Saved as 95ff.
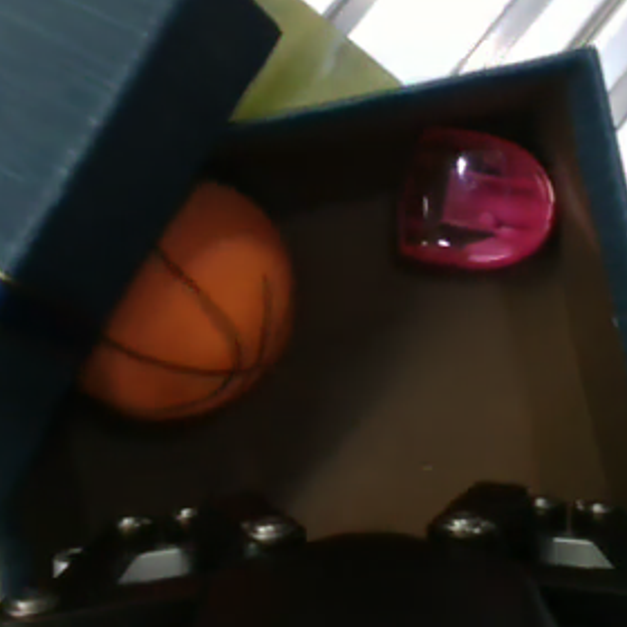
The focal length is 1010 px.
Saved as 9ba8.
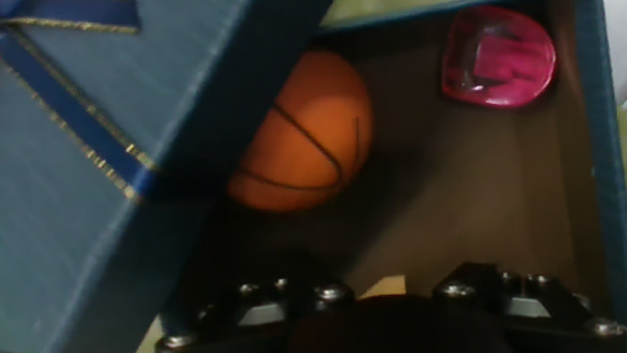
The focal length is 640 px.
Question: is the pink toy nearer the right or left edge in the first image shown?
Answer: right

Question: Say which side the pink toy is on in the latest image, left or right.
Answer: right

